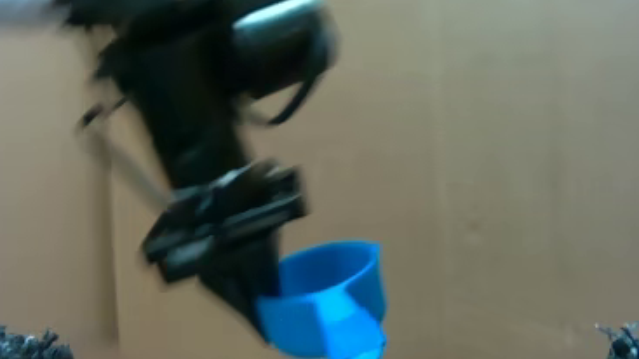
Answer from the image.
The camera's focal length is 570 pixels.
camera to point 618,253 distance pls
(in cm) 58 centimetres.
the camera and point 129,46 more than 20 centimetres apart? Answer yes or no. Yes.
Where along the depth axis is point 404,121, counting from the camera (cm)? 71 centimetres.
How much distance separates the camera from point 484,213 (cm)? 66 centimetres.
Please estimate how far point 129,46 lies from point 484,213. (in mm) 471 millimetres.
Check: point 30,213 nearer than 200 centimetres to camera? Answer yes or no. Yes.
